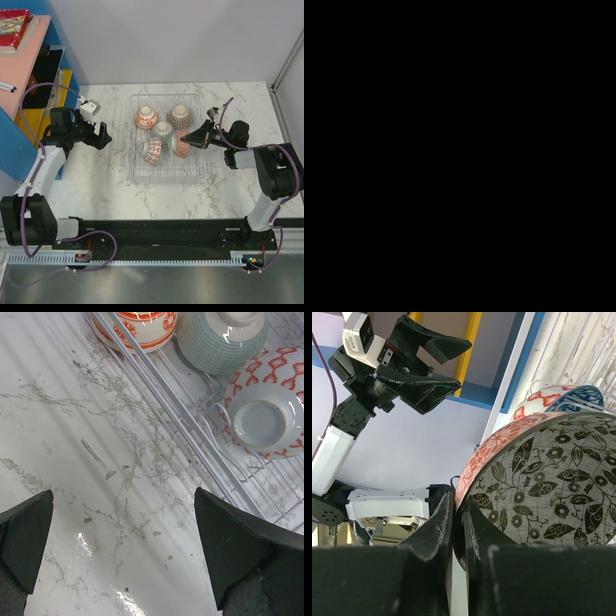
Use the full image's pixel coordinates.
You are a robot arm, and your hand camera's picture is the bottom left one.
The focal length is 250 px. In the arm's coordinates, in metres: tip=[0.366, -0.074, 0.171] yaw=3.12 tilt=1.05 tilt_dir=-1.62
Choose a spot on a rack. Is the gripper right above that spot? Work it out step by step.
Rack: pixel (173, 413)
Where the gripper would land: (119, 502)
Gap right in the image ≈ 0.063 m
Gap up in the image ≈ 0.101 m
Image right, in the arm's axes = (cos(yaw), sin(yaw)) = (cos(3.12), sin(3.12)) = (-1.000, 0.022)
Image up, in the arm's axes = (-sin(yaw), cos(yaw)) = (-0.022, -1.000)
Move = gap right * image right + gap up * image up = 0.063 * (-1.000, 0.022) + 0.101 * (-0.022, -1.000) = (-0.065, -0.100) m
New position = tip + move = (0.366, -0.074) + (-0.065, -0.100) = (0.301, -0.174) m
Distance to move = sqrt((-0.065)^2 + (-0.100)^2) = 0.119 m
Lined up (within 0.02 m)? 0.119 >= 0.02, so no
